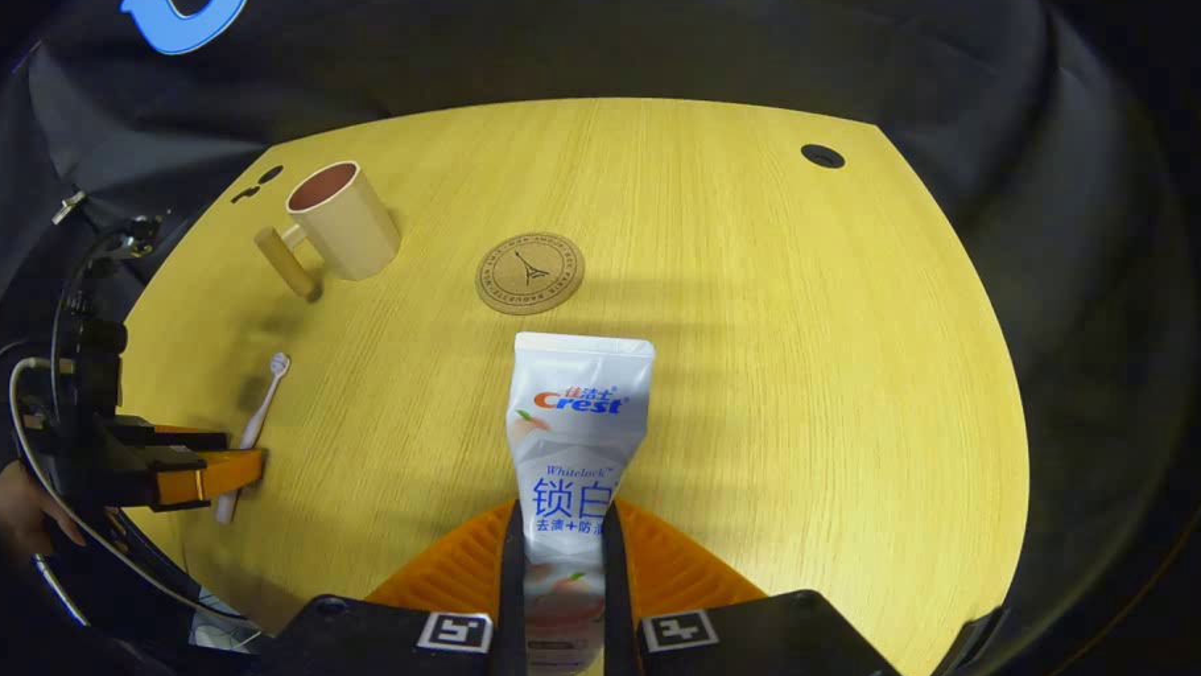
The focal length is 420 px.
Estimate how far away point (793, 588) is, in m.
0.178
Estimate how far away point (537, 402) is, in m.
0.131
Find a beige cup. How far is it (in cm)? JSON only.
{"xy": [337, 209], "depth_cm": 32.2}
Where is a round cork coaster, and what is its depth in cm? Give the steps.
Location: (531, 275)
Opposite edges: (478, 273), (582, 273)
Apparent span = 582 - 478 = 104 px
True span ≈ 9.1 cm
Distance from the camera = focal length × true span / apparent span = 420 × 9.1 / 104 = 36.8 cm
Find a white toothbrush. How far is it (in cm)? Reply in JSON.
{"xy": [277, 361], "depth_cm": 33.3}
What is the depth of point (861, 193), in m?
0.361
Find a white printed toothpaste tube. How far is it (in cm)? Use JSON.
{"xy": [584, 374], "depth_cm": 13.1}
